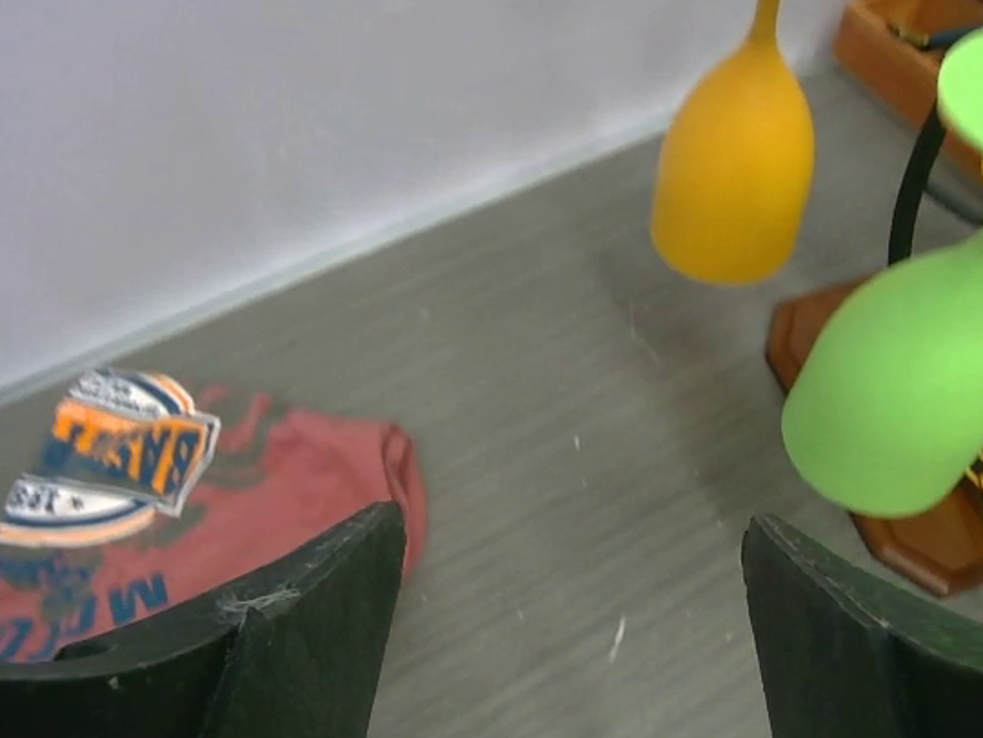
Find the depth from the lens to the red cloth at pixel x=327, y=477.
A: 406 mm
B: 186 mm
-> A
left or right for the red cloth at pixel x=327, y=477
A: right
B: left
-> B
